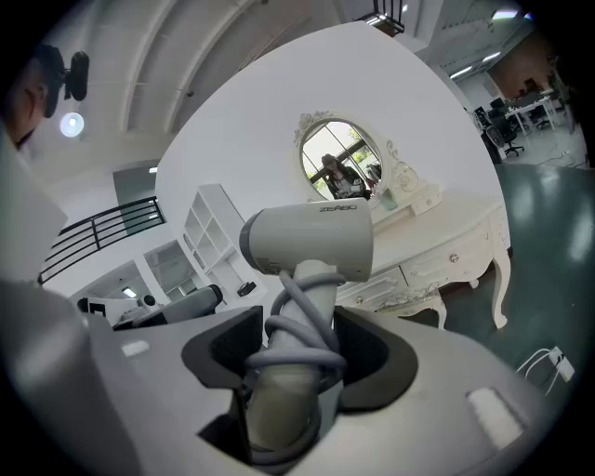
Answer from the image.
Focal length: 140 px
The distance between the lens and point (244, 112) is 0.86 m.
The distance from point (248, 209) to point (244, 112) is 0.82 m.
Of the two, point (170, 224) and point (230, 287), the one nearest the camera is point (230, 287).
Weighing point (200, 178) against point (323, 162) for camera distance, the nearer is point (323, 162).
